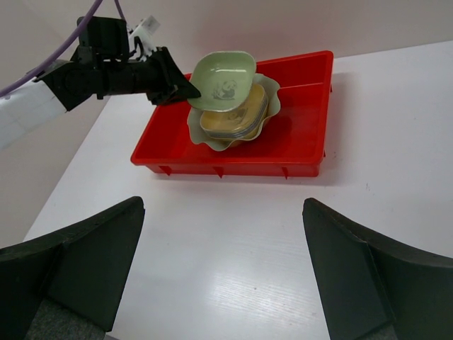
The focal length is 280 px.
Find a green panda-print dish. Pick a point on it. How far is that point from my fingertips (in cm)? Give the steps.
Where the fingertips would meet: at (221, 203), depth ≈ 14.9 cm
Green panda-print dish: at (222, 76), depth ≈ 60.7 cm
Forward = object depth − fingertip depth = 60.7 − 14.9 = 45.8 cm
Right of the fingertips ≈ -1.6 cm
Down from the fingertips ≈ -22.0 cm
Straight-line distance = √(forward² + right² + down²) = √(45.8² + (-1.6)² + (-22.0)²) = 50.8 cm
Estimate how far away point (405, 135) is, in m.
0.504
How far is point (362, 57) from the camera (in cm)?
65.2
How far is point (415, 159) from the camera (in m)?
0.475
